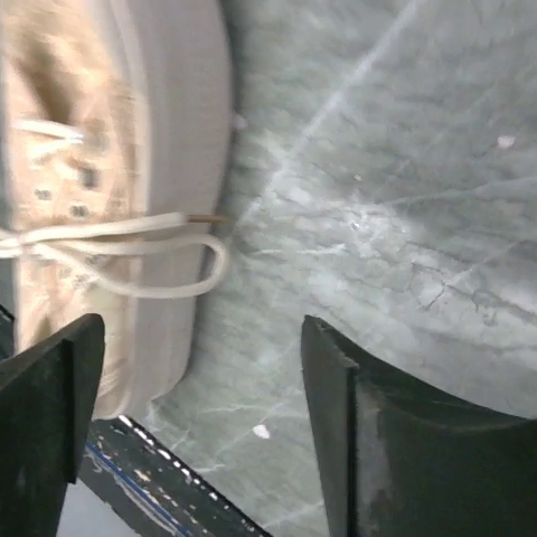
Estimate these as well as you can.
In the gripper's forward direction, the gap from the tips to the sneaker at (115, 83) measures 7.4cm.
The lateral move that lines the hand up with the sneaker is 3.1cm to the left.
